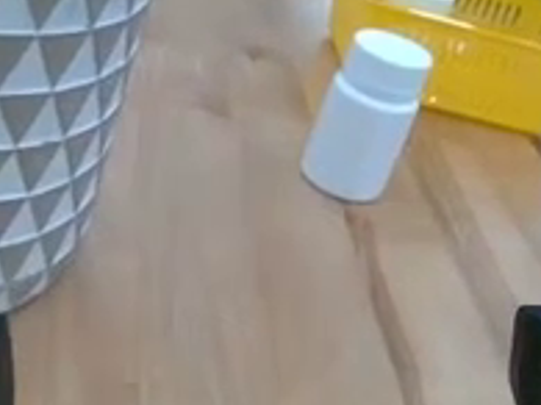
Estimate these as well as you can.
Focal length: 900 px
Operator: How far off is pixel <470, 106> from whoever took this picture?
[A] 52.7 cm
[B] 79.6 cm
Robot: [A]
Operator: Quick one: depth of pixel <87, 339>?
[A] 28.8 cm
[B] 49.1 cm
Robot: [A]
Operator: What is the distance between the camera and pixel <506, 4>?
[A] 28.4 cm
[B] 41.2 cm
[C] 59.6 cm
Robot: [C]
Operator: From the camera, how far is pixel <251, 298>?
[A] 8.4 cm
[B] 33.1 cm
[C] 4.2 cm
[D] 16.6 cm
Robot: [B]
Operator: Which is the more distant of pixel <367, 284> and pixel <509, 54>?
[A] pixel <367, 284>
[B] pixel <509, 54>
Robot: [B]
Operator: How much distance separates the camera from pixel <345, 328>?
[A] 15.8 cm
[B] 70.8 cm
[C] 7.5 cm
[D] 33.5 cm
Robot: [D]
Operator: Next, the distance between pixel <367, 284> and pixel <251, 298>.
[A] 2.5 cm
[B] 26.4 cm
[C] 12.1 cm
[D] 5.5 cm
Robot: [D]
Operator: Quick check: how far is pixel <506, 4> from pixel <509, 54>?
[A] 10.5 cm
[B] 22.9 cm
[C] 4.8 cm
Robot: [A]
